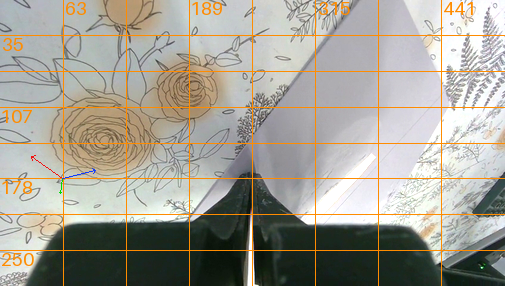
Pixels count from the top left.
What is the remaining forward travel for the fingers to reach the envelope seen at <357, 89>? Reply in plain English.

Looks like 4.1 cm.

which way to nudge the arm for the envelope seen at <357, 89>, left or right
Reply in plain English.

Right, that's it.

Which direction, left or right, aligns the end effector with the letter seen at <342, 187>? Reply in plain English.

Looks like right.

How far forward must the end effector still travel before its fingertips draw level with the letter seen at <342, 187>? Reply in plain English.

Roughly 1.8 cm.

